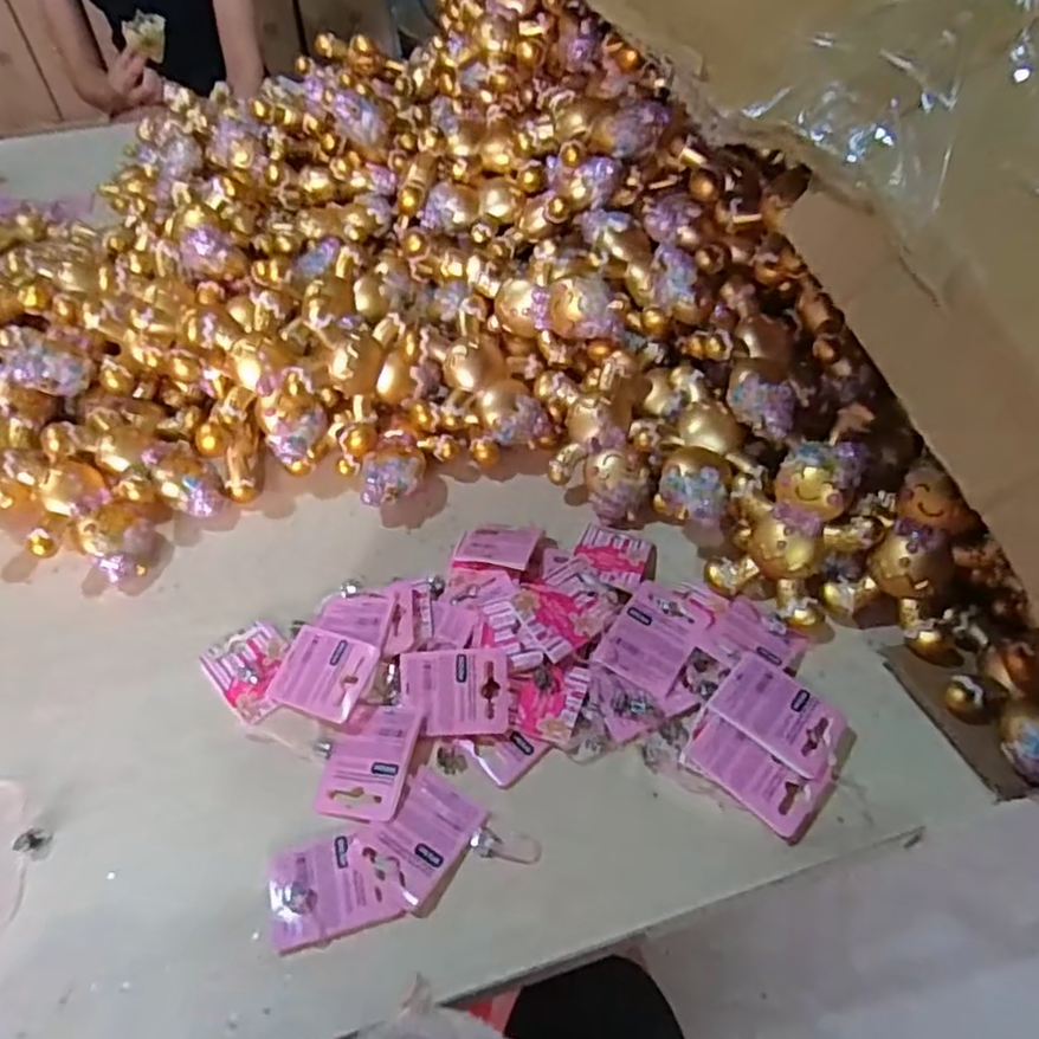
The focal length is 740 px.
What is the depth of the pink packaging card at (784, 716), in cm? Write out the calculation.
Endpoints: (724, 678), (837, 761)
Physical span ≈ 7.5 cm
Apparent span = √((837 − 724)² + (761 − 678)²) = 140 px
Depth = focal length × physical span / apparent span = 740 × 7.5 / 140 = 39.6 cm
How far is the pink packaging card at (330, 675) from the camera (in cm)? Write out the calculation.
Endpoints: (282, 659), (367, 690)
Physical span ≈ 5.2 cm
Apparent span = √((367 − 282)² + (690 − 659)²) = 90 px
Depth = focal length × physical span / apparent span = 740 × 5.2 / 90 = 42.8 cm
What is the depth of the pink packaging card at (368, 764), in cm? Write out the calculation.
Endpoints: (383, 706), (352, 820)
Physical span ≈ 6.2 cm
Apparent span = √((383 − 352)² + (820 − 706)²) = 118 px
Depth = focal length × physical span / apparent span = 740 × 6.2 / 118 = 38.9 cm
